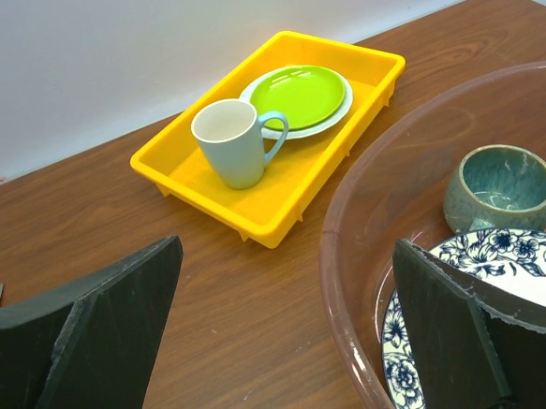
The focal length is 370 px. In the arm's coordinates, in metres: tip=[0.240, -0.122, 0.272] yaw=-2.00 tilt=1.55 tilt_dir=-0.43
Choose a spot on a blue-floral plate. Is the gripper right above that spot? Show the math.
Blue-floral plate: at (544, 268)
Where the gripper would land: (333, 388)
Offset right in the picture ≈ 0.194 m
Offset up in the picture ≈ 0.071 m
Picture right, in the arm's axes = (cos(yaw), sin(yaw)) = (cos(-2.00), sin(-2.00)) = (-0.416, -0.909)
Picture up, in the arm's axes = (-sin(yaw), cos(yaw)) = (0.909, -0.416)
Move = offset right × picture right + offset up × picture up = 0.194 × (-0.416, -0.909) + 0.071 × (0.909, -0.416) = (-0.016, -0.206) m
Target = tip + move = (0.240, -0.122) + (-0.016, -0.206) = (0.224, -0.328) m
Length of the move = √((-0.016)² + (-0.206)²) = 0.207 m
Lined up (within 0.02 m)? 0.207 ≥ 0.02, so no
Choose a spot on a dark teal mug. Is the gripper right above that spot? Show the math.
Dark teal mug: at (502, 186)
Where the gripper would land: (333, 388)
Offset right in the picture ≈ 0.215 m
Offset up in the picture ≈ 0.201 m
Picture right, in the arm's axes = (cos(yaw), sin(yaw)) = (cos(-2.00), sin(-2.00)) = (-0.416, -0.909)
Picture up, in the arm's axes = (-sin(yaw), cos(yaw)) = (0.909, -0.416)
Move = offset right × picture right + offset up × picture up = 0.215 × (-0.416, -0.909) + 0.201 × (0.909, -0.416) = (0.093, -0.279) m
Target = tip + move = (0.240, -0.122) + (0.093, -0.279) = (0.333, -0.401) m
Length of the move = √(0.093² + (-0.279)²) = 0.294 m
Lined up (within 0.02 m)? 0.294 ≥ 0.02, so no
